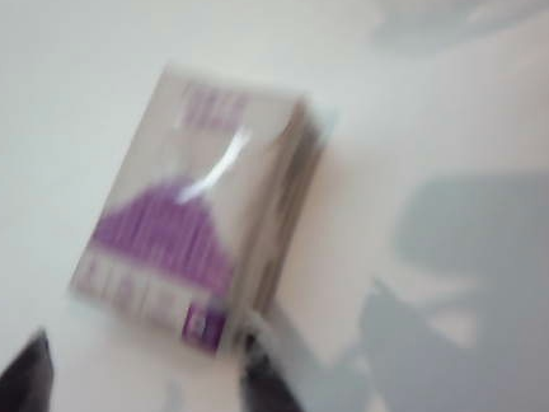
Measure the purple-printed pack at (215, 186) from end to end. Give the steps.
Physical size ~ 7.1 cm
Endpoints: (155, 325), (257, 91)
Apparent size = sqrt((257 - 155)**2 + (325 - 91)**2) = 255 px
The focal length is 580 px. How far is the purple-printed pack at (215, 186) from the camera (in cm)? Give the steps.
Distance = focal length * physical size / apparent size = 580 * 7.1 / 255 = 16.1 cm
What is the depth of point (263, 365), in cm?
8.7
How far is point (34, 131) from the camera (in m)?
0.240
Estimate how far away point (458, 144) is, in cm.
17.6
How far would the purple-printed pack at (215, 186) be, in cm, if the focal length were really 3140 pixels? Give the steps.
Distance = focal length * physical size / apparent size = 3140 * 7.1 / 255 = 87.4 cm
